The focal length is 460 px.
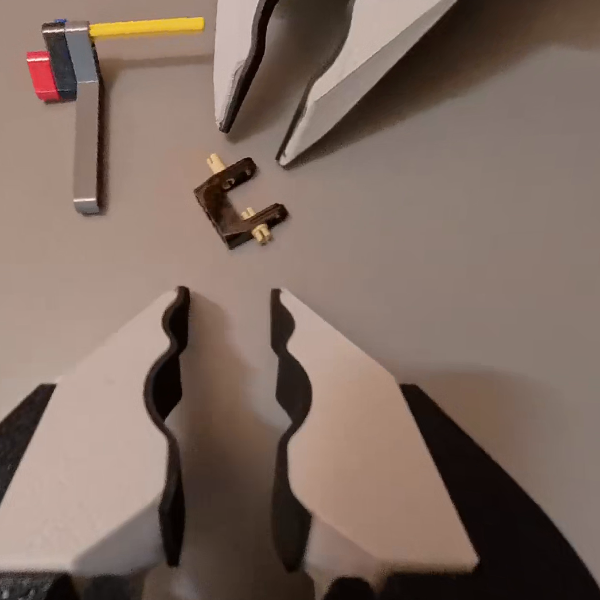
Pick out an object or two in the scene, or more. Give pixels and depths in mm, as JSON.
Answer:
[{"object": "yellow axle", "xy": [150, 28], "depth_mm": 163}]

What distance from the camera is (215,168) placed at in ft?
0.540

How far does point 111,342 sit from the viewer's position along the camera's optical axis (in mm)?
104

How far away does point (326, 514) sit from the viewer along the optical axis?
2.67 inches

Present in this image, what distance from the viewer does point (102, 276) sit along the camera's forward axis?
15.2 cm

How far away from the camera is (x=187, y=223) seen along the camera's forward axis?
161 millimetres

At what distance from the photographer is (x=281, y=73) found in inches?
7.26

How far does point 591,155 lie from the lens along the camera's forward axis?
18.5 centimetres

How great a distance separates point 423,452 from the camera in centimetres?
8.2

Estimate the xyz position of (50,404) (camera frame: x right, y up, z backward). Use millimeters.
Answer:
(-49, -21, -82)

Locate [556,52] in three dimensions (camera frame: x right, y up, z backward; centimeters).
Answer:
(9.0, 8.9, -19.8)
